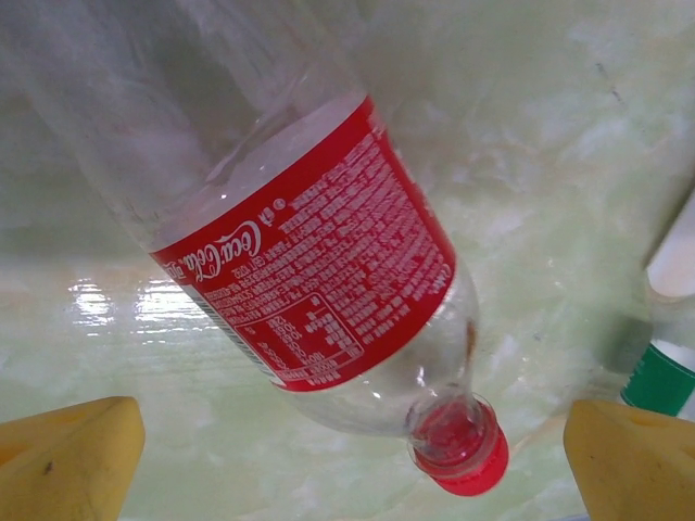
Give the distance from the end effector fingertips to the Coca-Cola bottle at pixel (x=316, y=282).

About 0.029 m.

